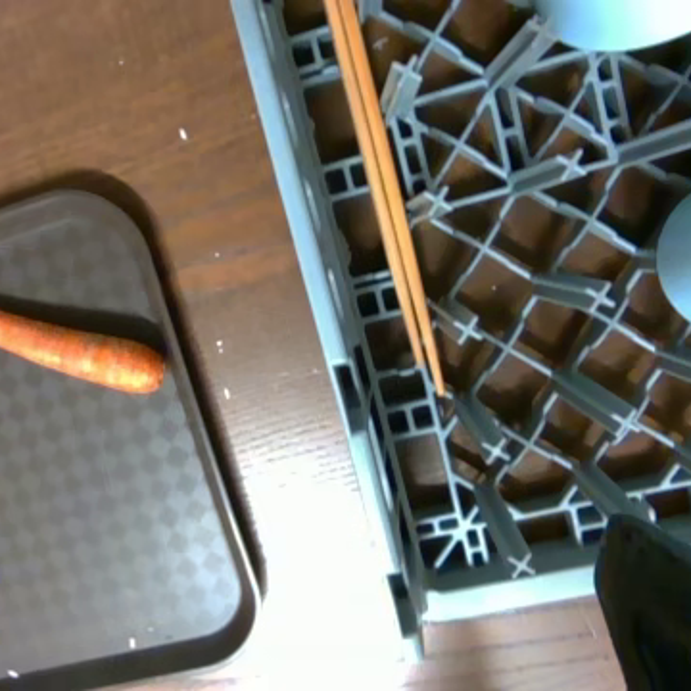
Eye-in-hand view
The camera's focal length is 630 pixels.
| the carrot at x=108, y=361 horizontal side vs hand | left |
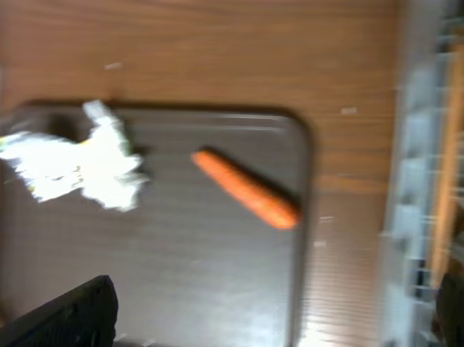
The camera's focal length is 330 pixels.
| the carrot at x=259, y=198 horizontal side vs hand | left |
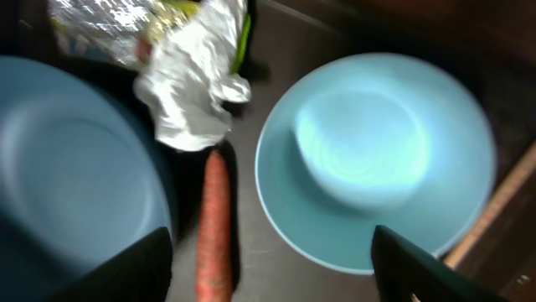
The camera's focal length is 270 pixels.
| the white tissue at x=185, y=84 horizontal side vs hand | left |
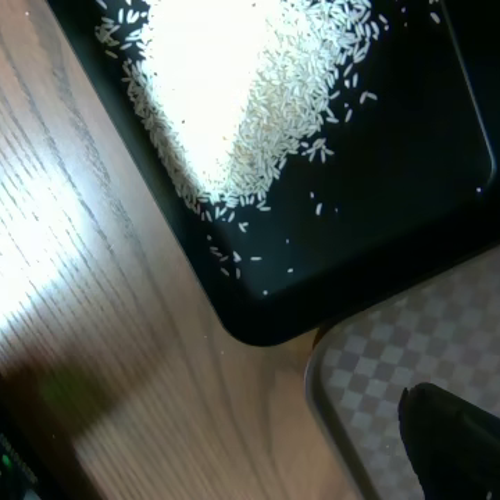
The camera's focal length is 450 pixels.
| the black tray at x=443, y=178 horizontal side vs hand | right |
